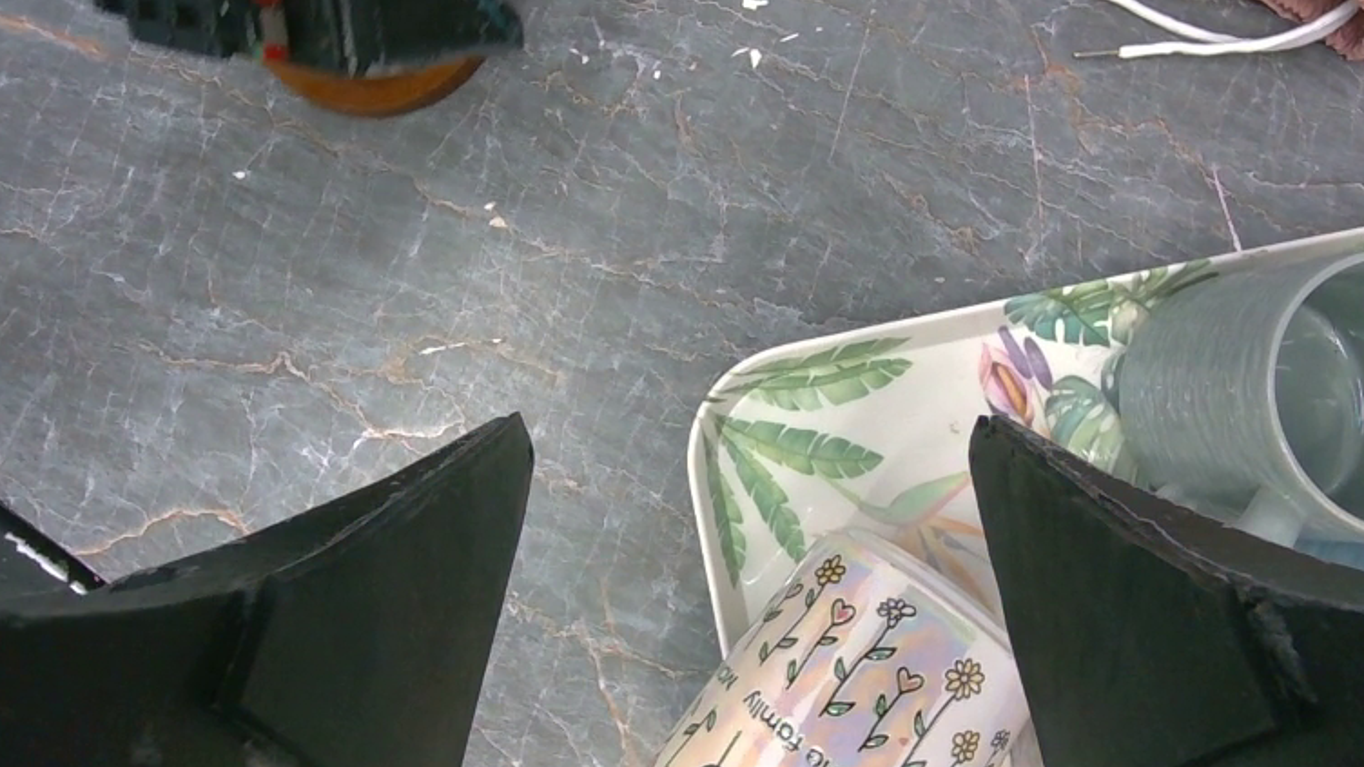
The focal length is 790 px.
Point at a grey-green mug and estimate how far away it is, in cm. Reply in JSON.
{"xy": [1323, 376], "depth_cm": 30.9}
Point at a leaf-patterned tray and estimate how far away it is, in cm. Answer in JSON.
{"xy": [831, 423], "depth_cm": 31.6}
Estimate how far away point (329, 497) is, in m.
0.315
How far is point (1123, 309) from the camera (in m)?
0.321
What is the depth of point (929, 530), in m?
0.311
